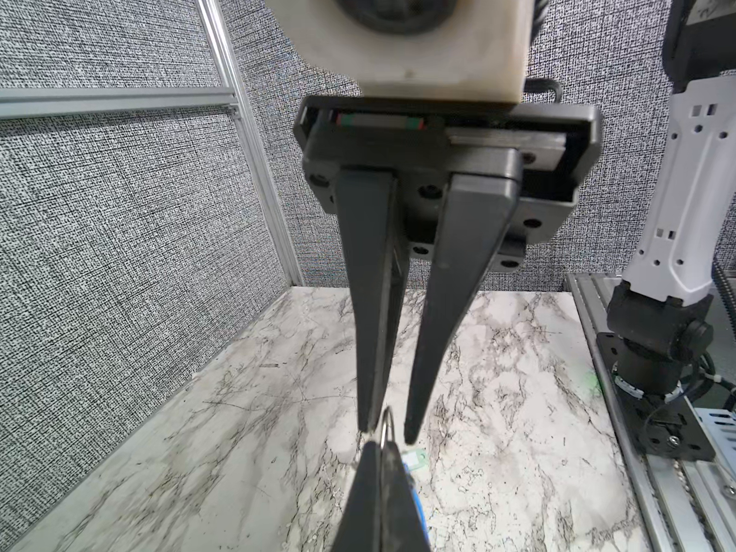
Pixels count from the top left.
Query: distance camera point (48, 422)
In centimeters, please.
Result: About 46.7 centimeters
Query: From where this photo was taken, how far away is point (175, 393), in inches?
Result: About 23.6 inches
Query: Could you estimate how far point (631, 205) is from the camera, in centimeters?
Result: About 58.4 centimeters
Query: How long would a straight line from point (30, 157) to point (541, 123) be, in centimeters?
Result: About 64.9 centimeters
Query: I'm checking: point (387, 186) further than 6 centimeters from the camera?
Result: Yes
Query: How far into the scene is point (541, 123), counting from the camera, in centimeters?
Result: About 9.6 centimeters
